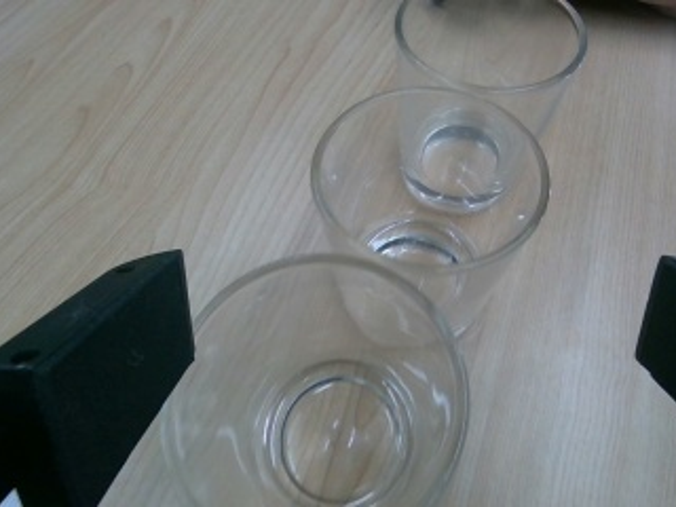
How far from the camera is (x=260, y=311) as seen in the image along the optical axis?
177mm

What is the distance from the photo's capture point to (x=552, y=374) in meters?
0.188

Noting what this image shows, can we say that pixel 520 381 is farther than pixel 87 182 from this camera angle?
No

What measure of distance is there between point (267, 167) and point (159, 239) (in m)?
0.067

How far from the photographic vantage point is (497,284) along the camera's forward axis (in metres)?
0.206

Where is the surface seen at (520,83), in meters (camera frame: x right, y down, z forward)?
(0.113, -0.105, 0.275)

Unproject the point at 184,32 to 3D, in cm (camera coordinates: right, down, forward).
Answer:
(-10.5, -15.2, 32.3)

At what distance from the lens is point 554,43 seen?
291mm

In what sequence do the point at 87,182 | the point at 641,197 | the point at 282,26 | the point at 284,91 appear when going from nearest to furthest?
the point at 641,197, the point at 87,182, the point at 284,91, the point at 282,26

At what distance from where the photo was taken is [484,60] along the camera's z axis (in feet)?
0.945

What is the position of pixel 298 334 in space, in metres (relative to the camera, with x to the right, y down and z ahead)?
(-0.016, 0.034, 0.193)

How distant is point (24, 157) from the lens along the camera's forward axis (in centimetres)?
27.4

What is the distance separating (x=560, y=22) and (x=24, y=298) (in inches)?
14.13

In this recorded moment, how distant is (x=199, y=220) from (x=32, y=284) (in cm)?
8.3

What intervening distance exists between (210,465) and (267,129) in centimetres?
18.0

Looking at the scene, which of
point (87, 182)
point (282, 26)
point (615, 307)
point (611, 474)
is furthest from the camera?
point (282, 26)

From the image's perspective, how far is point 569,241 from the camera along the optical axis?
0.716ft

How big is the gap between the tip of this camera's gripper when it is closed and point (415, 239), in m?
0.114

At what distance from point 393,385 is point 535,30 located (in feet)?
0.846

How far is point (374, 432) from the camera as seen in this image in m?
0.181

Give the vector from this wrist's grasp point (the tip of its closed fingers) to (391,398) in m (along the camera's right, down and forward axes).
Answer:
(0.004, 0.052, 0.074)

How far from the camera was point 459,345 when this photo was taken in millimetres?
198

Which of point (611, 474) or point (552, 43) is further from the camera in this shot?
point (552, 43)

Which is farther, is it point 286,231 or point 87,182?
point 87,182

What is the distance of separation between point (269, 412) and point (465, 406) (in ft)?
0.261

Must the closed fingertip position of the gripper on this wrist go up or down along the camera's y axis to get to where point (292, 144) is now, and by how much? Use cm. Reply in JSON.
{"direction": "up", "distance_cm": 7.0}

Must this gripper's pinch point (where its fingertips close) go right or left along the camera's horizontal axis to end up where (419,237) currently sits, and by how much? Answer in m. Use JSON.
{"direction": "right", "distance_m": 0.022}
